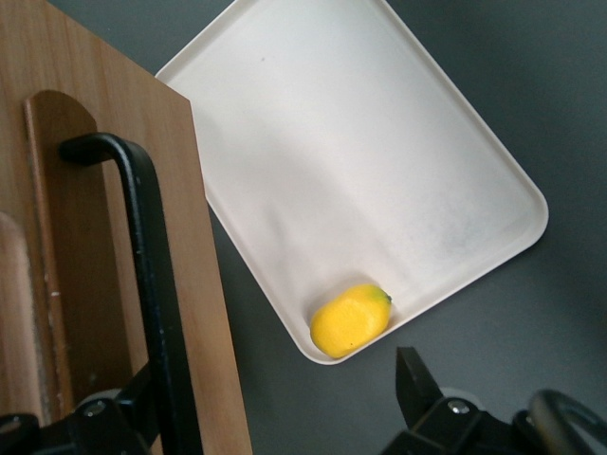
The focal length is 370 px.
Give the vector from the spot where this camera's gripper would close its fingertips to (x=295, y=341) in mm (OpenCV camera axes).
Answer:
(-3, 65, 224)

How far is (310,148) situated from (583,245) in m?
0.267

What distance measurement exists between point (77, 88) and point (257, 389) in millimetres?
342

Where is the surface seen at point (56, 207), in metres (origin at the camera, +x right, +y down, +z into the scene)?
(-0.092, -0.008, 0.132)

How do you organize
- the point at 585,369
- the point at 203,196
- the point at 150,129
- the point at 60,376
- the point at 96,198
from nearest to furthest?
the point at 60,376
the point at 96,198
the point at 150,129
the point at 203,196
the point at 585,369

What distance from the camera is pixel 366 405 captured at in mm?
366

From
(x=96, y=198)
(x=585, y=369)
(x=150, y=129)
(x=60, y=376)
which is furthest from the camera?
(x=585, y=369)

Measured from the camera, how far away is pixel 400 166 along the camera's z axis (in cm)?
35.8

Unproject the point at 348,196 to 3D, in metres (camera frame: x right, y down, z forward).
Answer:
(0.041, -0.032, 0.372)

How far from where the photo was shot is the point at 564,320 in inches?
12.57

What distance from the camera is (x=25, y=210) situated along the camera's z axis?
125mm

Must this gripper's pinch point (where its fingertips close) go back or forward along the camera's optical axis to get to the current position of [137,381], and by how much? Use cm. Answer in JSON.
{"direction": "back", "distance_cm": 3.9}

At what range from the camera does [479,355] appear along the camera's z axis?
338 millimetres

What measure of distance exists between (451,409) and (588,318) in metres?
0.305

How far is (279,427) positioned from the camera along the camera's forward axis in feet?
1.283

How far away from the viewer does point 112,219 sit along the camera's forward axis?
156 mm

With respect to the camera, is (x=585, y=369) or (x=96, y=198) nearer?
(x=96, y=198)

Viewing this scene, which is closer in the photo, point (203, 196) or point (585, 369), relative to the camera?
point (203, 196)

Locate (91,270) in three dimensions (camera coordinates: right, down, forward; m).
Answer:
(-0.084, 0.017, 0.141)

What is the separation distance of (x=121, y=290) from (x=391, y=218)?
0.264 meters

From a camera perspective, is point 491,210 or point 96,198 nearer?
point 96,198

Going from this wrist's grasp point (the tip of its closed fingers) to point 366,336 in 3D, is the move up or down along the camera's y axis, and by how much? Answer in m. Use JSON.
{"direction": "down", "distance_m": 0.043}

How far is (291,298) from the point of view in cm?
38.6

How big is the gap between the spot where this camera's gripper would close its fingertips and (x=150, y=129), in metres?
0.141

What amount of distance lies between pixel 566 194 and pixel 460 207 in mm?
89

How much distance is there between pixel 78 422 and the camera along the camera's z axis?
0.093 metres

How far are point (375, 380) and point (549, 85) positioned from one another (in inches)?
12.61
